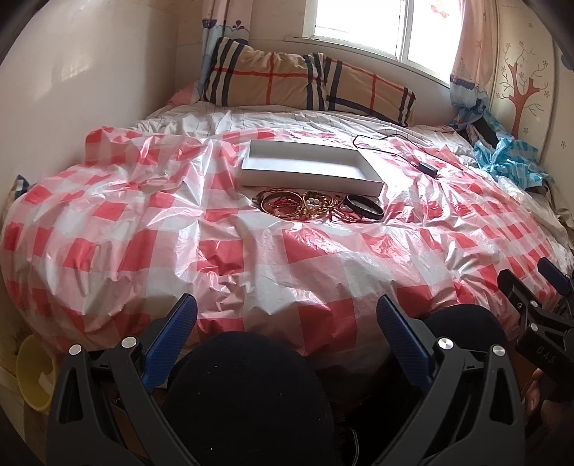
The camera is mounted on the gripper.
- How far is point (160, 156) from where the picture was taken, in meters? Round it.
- It's roughly 0.45 meters from the lens.
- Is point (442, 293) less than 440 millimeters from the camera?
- yep
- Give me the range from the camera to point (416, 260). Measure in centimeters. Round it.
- The camera is 26 centimeters from point (416, 260).
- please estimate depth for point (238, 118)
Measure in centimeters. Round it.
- Depth: 85 centimeters.
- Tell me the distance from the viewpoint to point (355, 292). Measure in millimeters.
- 215 millimeters, roughly.
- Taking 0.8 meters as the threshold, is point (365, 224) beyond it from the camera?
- nope
